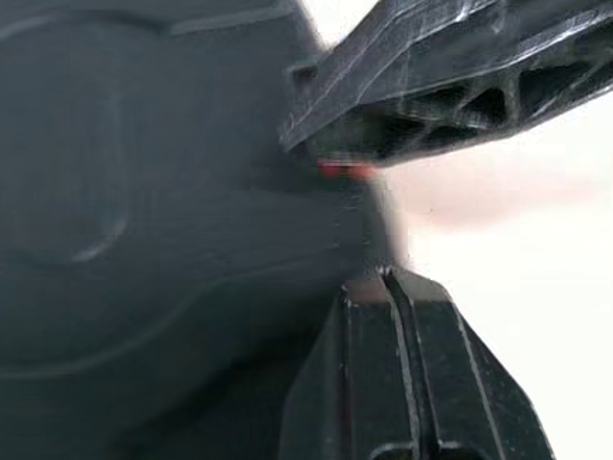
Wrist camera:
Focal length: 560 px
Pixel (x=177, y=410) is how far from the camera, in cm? 9 cm
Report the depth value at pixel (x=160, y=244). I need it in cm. 11 cm
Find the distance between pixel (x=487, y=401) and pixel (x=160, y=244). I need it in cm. 7 cm
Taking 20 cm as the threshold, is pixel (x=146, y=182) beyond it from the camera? No
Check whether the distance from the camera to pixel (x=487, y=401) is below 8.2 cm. Yes
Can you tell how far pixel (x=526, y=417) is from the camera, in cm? 6 cm
